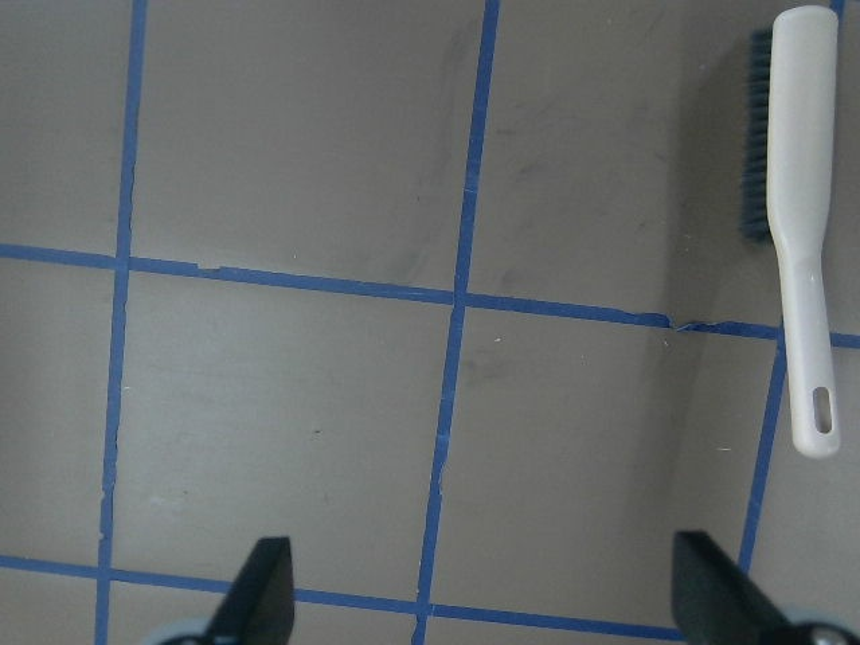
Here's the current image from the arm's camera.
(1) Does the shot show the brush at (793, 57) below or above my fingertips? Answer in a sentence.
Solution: The brush at (793, 57) appears above the fingertips in the shot.
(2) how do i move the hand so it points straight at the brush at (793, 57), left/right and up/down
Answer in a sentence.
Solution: The planar move that aligns the end effector with the brush is 8.3 inches to the right and 7.9 inches up.
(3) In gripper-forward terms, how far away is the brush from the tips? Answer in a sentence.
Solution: To be level with the brush, the gripper must still advance 9.4 inches.
